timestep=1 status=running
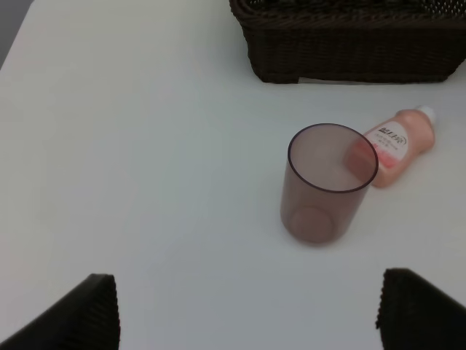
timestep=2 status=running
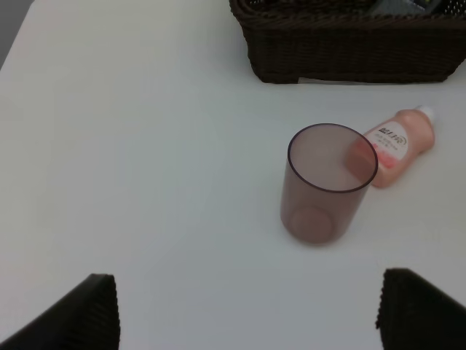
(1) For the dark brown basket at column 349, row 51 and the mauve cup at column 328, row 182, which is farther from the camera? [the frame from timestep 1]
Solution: the dark brown basket
